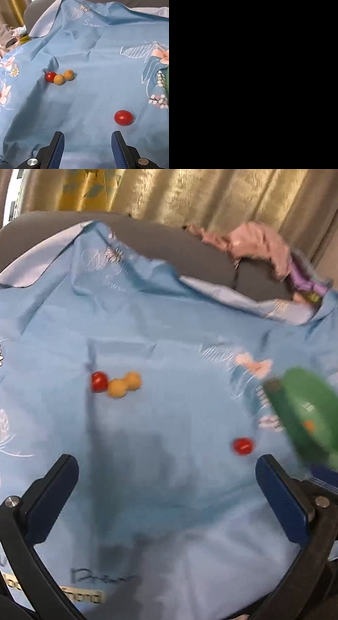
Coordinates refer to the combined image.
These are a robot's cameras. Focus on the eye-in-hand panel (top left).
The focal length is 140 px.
lens-to-cloth located at 90,50 distance - 36.8 cm
breadth of the lone red tomato located at 123,117 - 3.3 cm
estimated depth of the lone red tomato located at 123,117 - 22.4 cm
